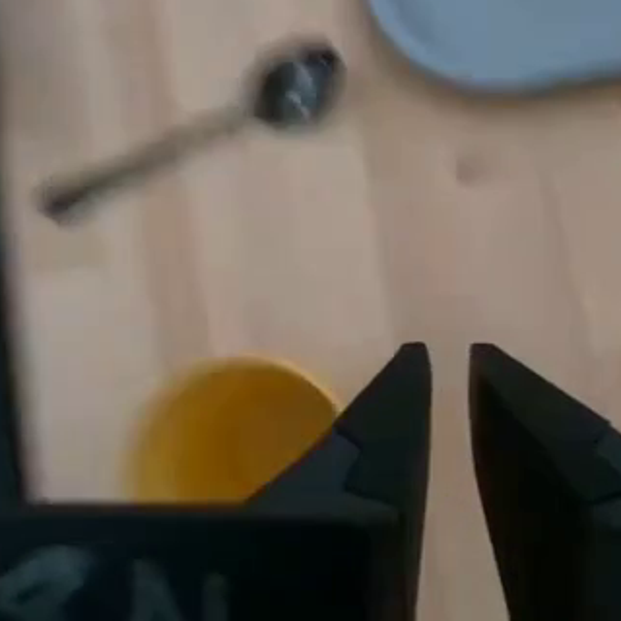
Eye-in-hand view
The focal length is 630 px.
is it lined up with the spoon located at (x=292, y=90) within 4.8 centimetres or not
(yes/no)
No
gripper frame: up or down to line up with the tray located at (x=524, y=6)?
Up
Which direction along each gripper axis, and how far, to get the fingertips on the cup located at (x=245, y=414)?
Left by 7.3 centimetres, then down by 9.2 centimetres, then forward by 12.9 centimetres
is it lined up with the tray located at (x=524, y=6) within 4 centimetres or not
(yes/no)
No
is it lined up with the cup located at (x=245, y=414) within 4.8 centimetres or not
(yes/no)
No
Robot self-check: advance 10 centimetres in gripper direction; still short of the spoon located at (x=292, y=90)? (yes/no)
Yes
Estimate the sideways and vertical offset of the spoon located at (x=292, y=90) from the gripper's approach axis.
Left by 6.4 centimetres, then up by 2.9 centimetres
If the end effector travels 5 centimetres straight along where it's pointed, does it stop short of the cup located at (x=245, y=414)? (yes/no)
Yes
